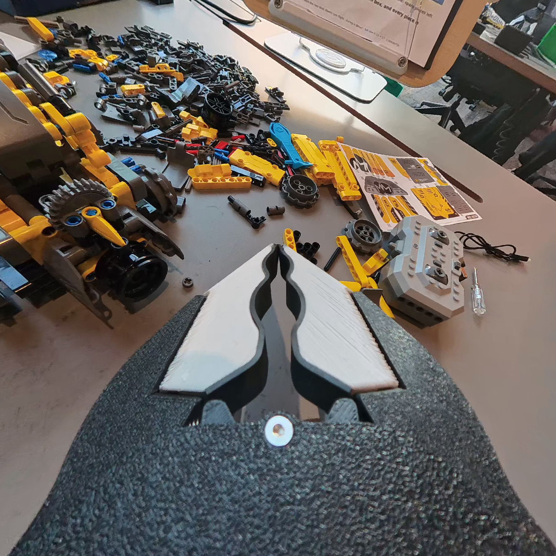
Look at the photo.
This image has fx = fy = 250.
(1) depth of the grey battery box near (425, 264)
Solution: That's 0.199 m.
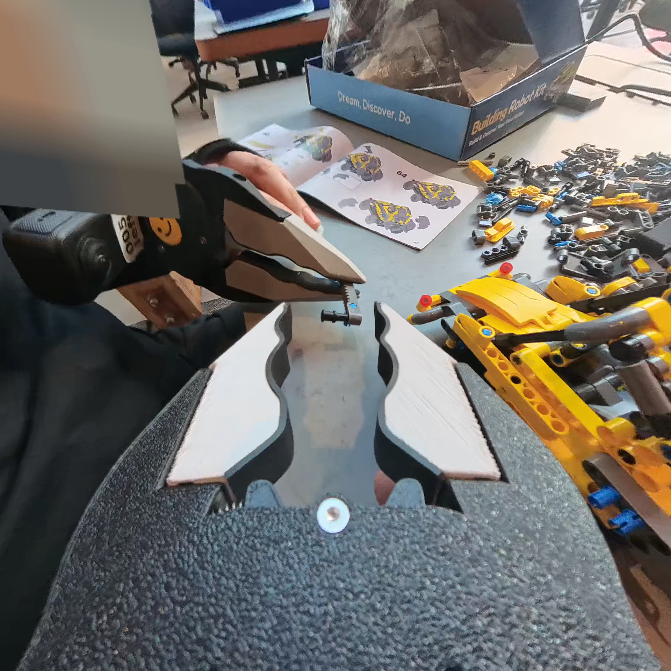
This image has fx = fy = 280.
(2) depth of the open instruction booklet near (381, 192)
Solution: That's 0.318 m.
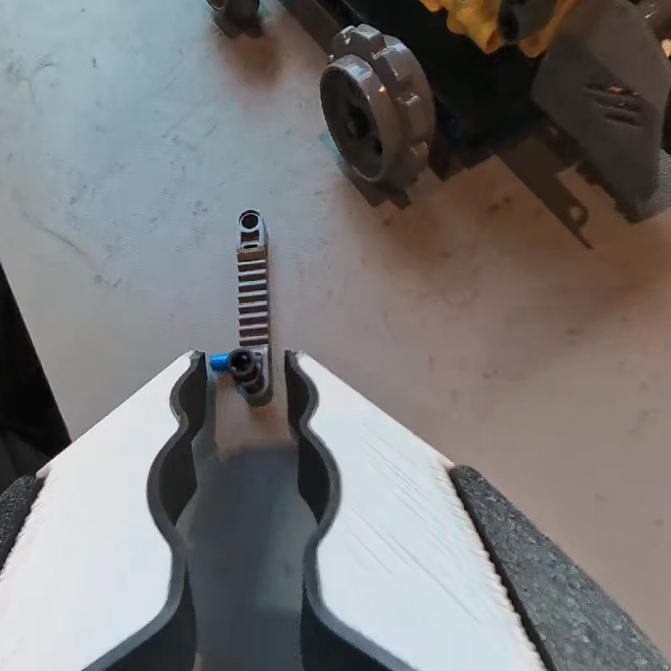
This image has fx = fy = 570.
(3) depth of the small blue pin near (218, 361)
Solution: That's 0.152 m.
